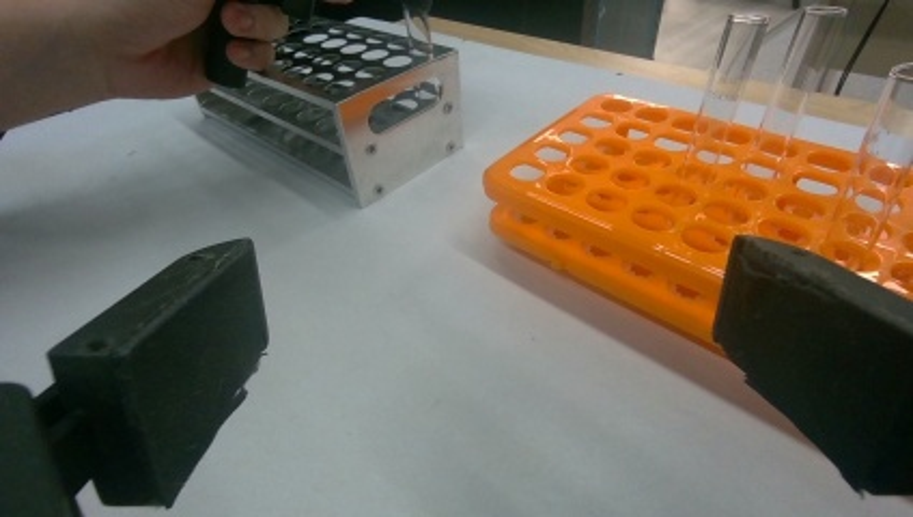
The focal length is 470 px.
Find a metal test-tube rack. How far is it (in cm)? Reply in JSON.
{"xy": [354, 102], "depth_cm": 26.9}
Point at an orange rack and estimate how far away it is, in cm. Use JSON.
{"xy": [631, 222], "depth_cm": 20.1}
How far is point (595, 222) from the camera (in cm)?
20.5
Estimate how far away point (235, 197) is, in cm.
33.1
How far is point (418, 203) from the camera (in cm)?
30.9
